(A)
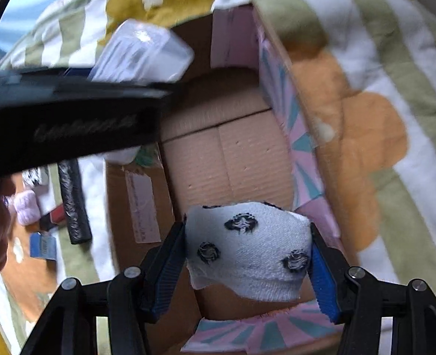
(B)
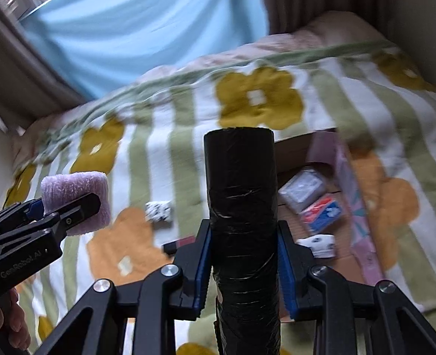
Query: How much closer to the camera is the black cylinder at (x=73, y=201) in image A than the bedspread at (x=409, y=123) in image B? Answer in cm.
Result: 9.7 cm
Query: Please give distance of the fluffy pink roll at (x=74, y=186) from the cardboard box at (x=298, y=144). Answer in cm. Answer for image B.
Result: 39.2 cm
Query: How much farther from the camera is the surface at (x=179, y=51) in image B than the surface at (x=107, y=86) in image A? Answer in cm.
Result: 92.5 cm
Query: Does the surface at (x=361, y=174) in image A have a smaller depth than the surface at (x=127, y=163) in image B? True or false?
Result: true
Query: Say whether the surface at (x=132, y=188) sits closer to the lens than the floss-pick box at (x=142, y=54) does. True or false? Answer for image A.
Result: false
